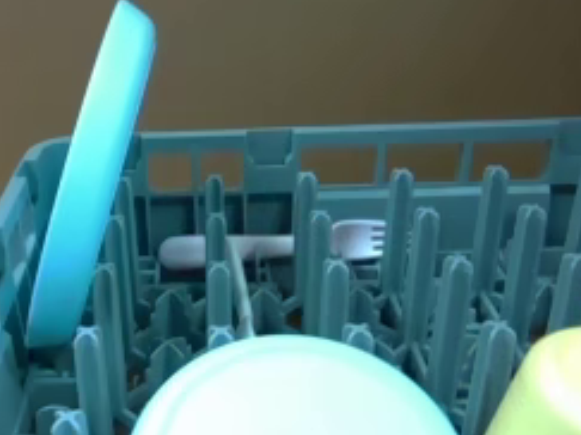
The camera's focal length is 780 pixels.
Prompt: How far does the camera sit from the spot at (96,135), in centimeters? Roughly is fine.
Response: 31

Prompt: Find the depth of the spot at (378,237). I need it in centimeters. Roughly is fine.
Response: 51

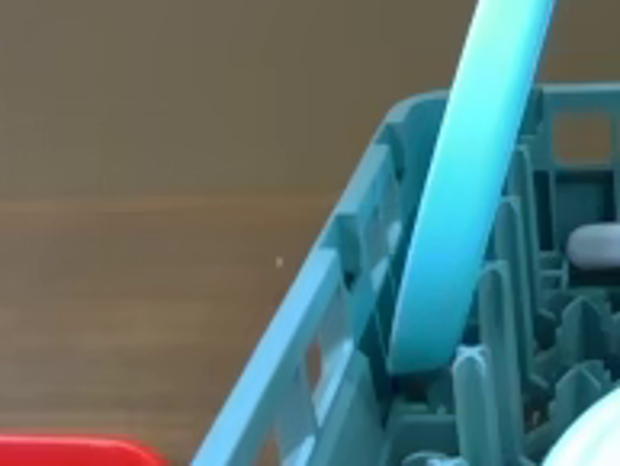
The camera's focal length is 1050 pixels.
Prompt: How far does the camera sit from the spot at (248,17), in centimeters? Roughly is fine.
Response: 62

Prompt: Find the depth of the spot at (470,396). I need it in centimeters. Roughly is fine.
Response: 30

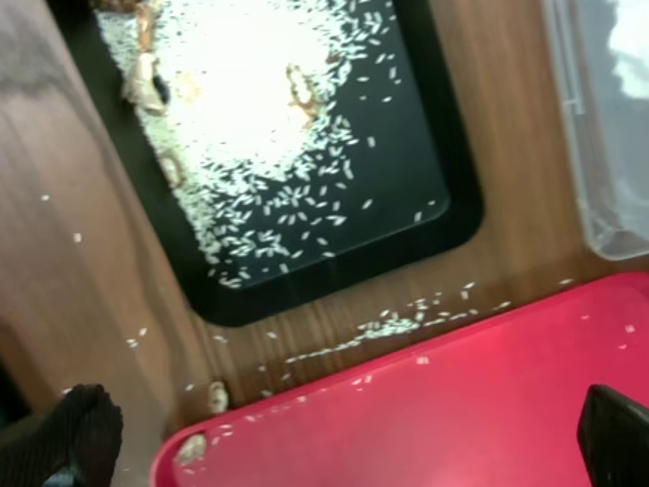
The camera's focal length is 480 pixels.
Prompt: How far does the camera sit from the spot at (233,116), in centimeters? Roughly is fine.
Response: 30

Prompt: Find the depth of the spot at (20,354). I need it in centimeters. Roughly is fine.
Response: 34

